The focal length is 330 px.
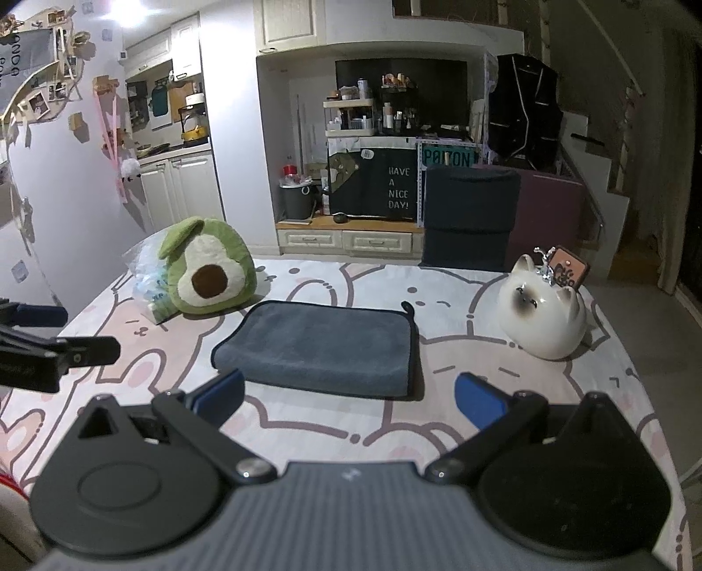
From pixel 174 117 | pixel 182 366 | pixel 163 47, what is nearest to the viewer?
pixel 182 366

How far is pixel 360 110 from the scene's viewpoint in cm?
193.3

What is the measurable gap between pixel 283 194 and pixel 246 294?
1.869 m

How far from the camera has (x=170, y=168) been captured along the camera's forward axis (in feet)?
7.322

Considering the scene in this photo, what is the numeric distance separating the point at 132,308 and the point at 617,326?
2.387 meters

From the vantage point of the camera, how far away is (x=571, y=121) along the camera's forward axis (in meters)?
1.466

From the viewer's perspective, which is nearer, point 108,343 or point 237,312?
point 108,343

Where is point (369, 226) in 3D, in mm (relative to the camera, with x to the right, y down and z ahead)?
(131, -500, 2253)

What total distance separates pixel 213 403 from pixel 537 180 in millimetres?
1930

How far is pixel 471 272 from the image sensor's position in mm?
681

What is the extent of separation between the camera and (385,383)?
0.414m

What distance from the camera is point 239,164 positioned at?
2.121m

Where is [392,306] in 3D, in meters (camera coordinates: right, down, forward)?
(0.077, 0.015, 0.595)

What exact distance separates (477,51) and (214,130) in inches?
73.70

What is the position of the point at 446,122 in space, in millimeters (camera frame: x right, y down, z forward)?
(700, -1274, 2058)

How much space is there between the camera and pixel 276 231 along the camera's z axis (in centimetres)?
238.7

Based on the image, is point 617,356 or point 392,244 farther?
point 392,244

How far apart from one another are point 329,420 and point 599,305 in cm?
218.5

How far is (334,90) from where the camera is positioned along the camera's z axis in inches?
83.14

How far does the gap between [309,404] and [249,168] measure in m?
2.120

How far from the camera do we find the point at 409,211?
86.11 inches

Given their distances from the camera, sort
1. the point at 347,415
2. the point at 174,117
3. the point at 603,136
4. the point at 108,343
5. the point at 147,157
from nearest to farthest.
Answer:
the point at 108,343
the point at 347,415
the point at 603,136
the point at 147,157
the point at 174,117

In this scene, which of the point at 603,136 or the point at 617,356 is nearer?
the point at 617,356
